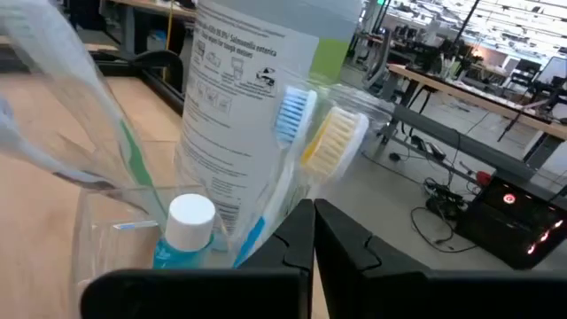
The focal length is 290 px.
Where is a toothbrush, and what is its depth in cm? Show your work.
Pixel: (330, 153)
Endpoints: (312, 141), (348, 164)
Size in pixels = √((348 - 312)² + (164 - 141)²) = 43 px
Actual size ≈ 1.9 cm
Distance from the camera = focal length × actual size / size in pixels = 290 × 1.9 / 43 = 12.8 cm
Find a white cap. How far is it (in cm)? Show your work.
Pixel: (191, 207)
Endpoints: (185, 251), (195, 194)
Size in pixels = √((195 - 185)² + (251 - 194)²) = 58 px
Actual size ≈ 2.8 cm
Distance from the camera = focal length × actual size / size in pixels = 290 × 2.8 / 58 = 14.0 cm
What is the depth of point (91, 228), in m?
0.227
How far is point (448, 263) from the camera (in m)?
1.658
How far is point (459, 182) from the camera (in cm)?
245.4
